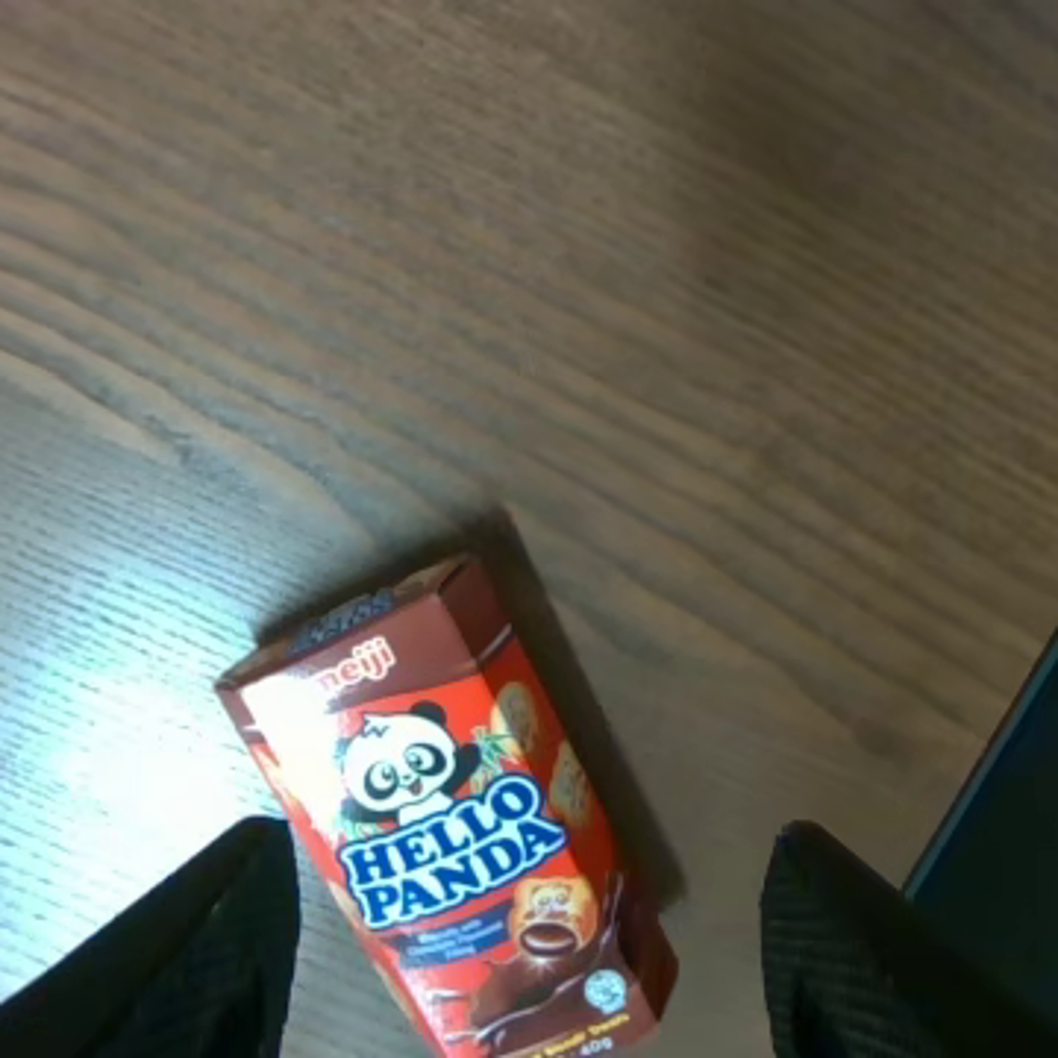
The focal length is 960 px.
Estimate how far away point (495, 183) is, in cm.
26.0
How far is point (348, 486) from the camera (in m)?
0.27
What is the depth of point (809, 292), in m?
0.27
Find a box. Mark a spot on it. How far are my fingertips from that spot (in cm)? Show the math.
Where the fingertips would meet: at (514, 869), depth ≈ 9.5 cm
Box: at (445, 809), depth ≈ 24.8 cm
Ahead = object depth - fingertip depth = 24.8 - 9.5 = 15.3 cm
Right of the fingertips ≈ -1.9 cm
Down from the fingertips ≈ 3.9 cm
Straight-line distance = sqrt(ahead^2 + right^2 + down^2) = sqrt(15.3^2 + (-1.9)^2 + 3.9^2) = 15.9 cm
